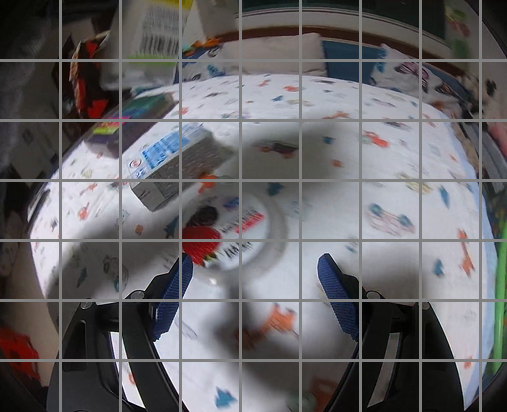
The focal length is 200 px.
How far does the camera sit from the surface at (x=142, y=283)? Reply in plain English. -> 14.7 cm from the camera.
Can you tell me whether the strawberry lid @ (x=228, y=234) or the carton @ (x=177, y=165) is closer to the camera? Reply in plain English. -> Closer: the strawberry lid
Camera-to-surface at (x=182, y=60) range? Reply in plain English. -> 109.3 cm.
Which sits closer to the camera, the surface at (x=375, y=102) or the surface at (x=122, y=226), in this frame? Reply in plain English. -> Looks like the surface at (x=122, y=226).
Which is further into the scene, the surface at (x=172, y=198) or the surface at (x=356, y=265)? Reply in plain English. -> The surface at (x=172, y=198) sits farther back.
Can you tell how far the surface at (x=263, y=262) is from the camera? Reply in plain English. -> 14.6 cm or so.
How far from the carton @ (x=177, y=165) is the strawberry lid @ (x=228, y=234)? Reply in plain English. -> It comes to 9.9 cm.
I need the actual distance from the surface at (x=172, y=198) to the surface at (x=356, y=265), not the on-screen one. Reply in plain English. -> Looks like 19.4 cm.
